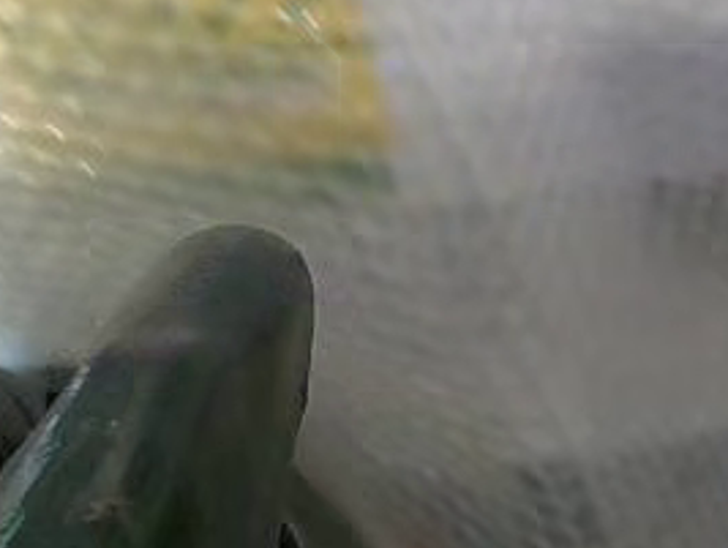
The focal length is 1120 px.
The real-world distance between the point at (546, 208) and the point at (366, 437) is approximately 7.2 centimetres.
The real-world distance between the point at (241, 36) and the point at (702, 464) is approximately 17.9 centimetres.
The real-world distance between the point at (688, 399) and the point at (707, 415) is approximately 1.1 centimetres.
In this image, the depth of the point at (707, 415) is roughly 28.3 centimetres.
